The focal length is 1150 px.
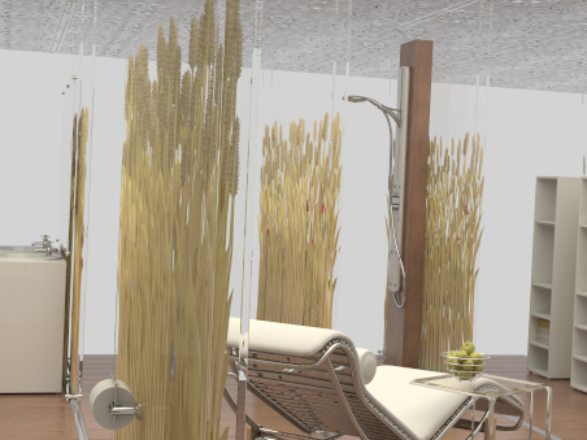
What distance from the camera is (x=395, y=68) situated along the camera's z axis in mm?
9019

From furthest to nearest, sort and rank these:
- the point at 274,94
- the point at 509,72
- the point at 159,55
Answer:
the point at 509,72
the point at 274,94
the point at 159,55

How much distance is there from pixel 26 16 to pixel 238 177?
9.22 m

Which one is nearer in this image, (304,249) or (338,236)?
(338,236)

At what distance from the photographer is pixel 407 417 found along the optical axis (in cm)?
479

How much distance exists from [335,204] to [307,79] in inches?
33.5

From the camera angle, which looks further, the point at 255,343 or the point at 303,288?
the point at 303,288

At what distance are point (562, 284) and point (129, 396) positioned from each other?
561 centimetres

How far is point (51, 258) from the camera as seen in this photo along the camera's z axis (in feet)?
23.2

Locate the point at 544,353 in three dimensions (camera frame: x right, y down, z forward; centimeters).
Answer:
(189, 101, 857)

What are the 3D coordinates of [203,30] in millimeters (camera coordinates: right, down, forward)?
(-179, -379, 2317)

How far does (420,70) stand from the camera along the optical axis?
816cm

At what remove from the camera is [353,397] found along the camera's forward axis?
427 centimetres

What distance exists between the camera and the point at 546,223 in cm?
853

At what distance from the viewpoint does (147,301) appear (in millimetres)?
3071

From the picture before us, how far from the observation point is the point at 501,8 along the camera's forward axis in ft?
29.5

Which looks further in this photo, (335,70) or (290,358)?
(335,70)

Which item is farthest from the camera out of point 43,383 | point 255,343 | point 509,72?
point 509,72

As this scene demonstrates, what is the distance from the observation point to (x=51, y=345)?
6.99m

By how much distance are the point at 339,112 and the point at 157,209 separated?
337 centimetres

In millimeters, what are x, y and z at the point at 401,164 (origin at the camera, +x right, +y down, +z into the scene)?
(781, -401, 8242)

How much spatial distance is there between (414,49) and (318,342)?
454cm

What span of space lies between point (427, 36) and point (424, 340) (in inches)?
86.5
